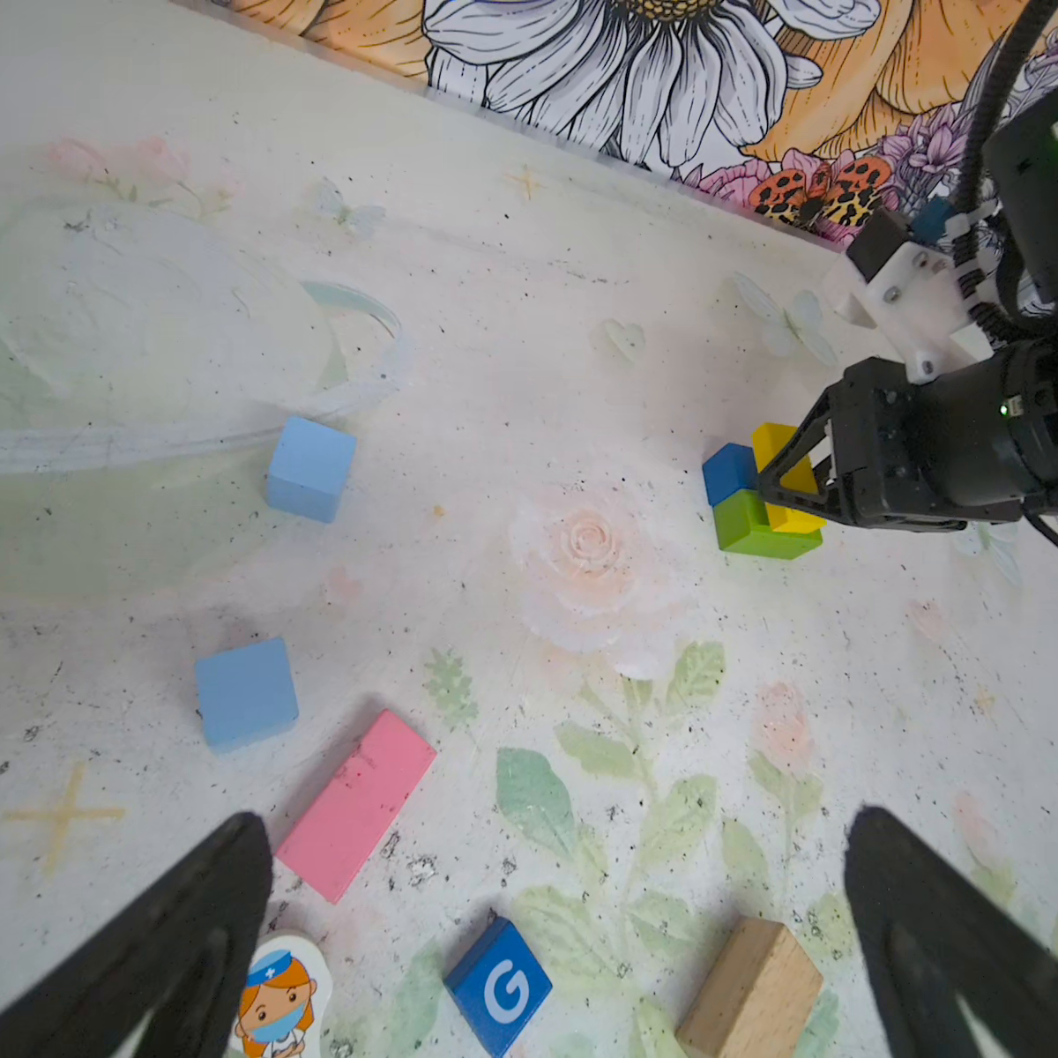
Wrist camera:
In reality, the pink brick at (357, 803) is twenty-nine millimetres wide.
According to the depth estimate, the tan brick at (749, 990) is two hundred fifty-two millimetres from the camera.
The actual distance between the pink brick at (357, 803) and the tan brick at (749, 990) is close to one hundred eighty-one millimetres.
